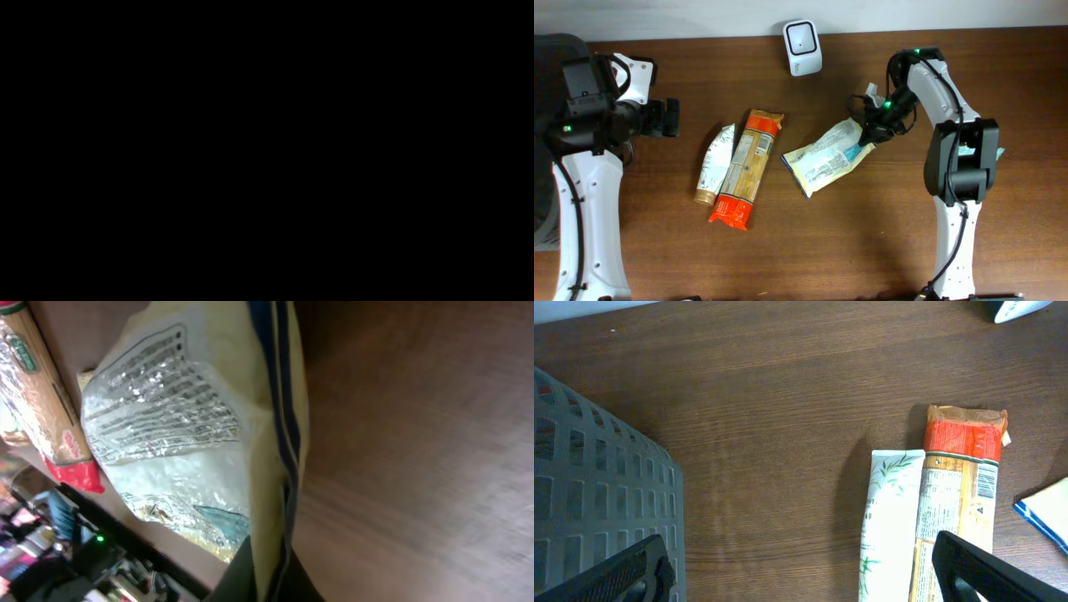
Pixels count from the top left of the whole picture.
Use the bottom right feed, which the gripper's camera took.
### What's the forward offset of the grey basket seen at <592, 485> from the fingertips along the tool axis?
The approach-axis offset between the TCP and the grey basket seen at <592, 485> is 10 centimeters.

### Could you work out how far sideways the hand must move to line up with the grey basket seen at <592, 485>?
Compared with the fingertips, the grey basket seen at <592, 485> sits off to the side by 15 centimeters left.

